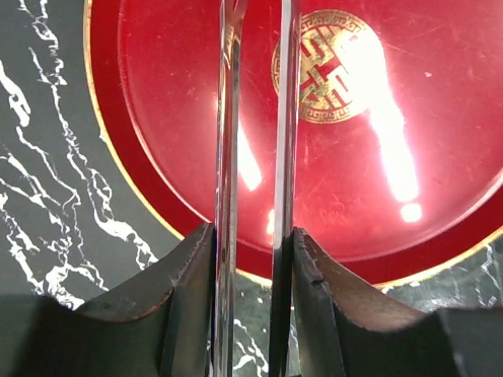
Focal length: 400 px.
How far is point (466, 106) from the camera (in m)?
0.247
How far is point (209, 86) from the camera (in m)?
0.267
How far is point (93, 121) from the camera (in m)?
0.290
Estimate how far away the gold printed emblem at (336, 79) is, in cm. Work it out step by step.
Physical size ≈ 6.8 cm
Endpoints: (335, 121), (338, 10)
Apparent size = √((338 − 335)² + (121 − 10)²) = 111 px
Distance from the camera = focal length × physical size / apparent size = 400 × 6.8 / 111 = 24.5 cm
